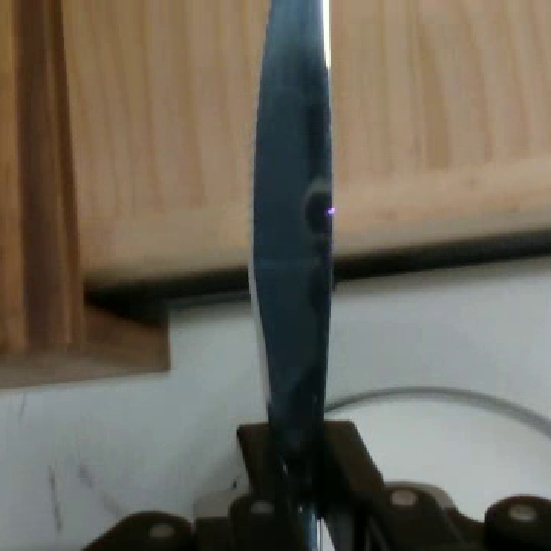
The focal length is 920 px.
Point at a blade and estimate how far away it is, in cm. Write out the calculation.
Location: (294, 175)
Edges: (254, 232), (331, 232)
Size in the image = 331 - 254 = 77 px
Real size ≈ 1.4 cm
Distance from the camera = focal length × real size / size in the image = 920 × 1.4 / 77 = 16.7 cm
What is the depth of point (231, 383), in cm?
42.2
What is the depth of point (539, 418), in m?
0.386
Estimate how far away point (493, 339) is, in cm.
40.0
